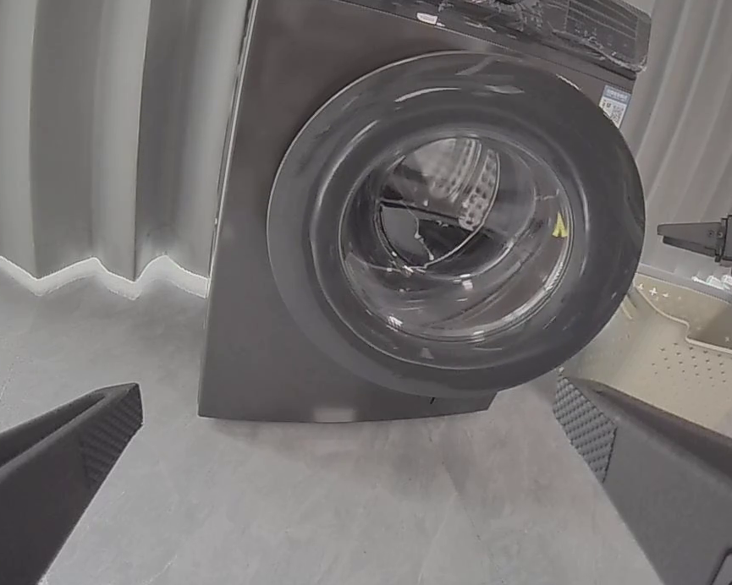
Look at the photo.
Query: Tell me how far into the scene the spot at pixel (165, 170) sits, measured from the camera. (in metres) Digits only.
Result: 0.898
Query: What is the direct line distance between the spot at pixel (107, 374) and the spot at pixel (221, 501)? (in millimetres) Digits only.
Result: 333
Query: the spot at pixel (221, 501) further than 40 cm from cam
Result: yes
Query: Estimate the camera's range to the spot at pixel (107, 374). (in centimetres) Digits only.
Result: 78.5
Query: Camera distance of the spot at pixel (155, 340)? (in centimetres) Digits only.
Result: 89.5
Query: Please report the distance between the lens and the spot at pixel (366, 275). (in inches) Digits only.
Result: 25.7
